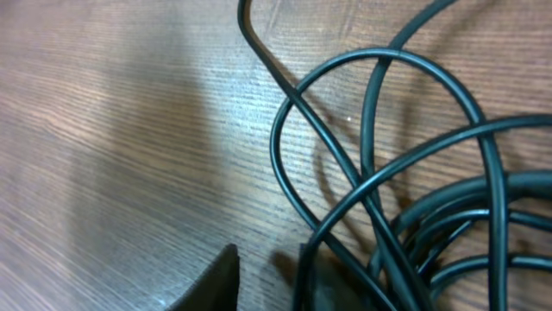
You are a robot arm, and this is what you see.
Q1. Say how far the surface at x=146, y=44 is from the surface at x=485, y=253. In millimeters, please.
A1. Around 190 mm

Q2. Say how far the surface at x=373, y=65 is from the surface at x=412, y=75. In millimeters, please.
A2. Around 15 mm

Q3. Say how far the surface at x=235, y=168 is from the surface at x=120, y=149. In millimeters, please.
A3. Around 79 mm

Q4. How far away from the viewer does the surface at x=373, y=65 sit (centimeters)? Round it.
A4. Around 11 cm

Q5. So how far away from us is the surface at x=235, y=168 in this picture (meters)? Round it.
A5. Around 0.12 m

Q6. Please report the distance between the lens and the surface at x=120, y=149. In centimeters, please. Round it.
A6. Around 16 cm

